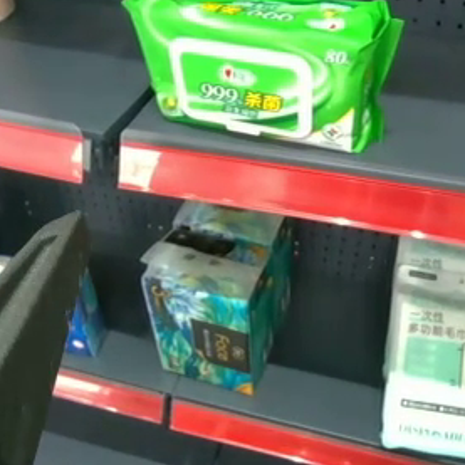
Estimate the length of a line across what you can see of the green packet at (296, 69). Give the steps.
Actual span ≈ 18.2 cm
Edges: (145, 56), (384, 77)
Span in pixels = √((384 - 145)² + (77 - 56)²) = 240 px
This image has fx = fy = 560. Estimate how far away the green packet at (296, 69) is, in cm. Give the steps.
Depth = focal length · actual span / span in pixels = 560 · 18.2 / 240 = 42.5 cm
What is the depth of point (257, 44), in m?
0.38
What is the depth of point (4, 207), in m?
0.82
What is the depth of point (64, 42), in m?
0.57
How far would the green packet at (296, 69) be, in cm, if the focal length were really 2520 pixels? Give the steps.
Depth = focal length · actual span / span in pixels = 2520 · 18.2 / 240 = 191.1 cm
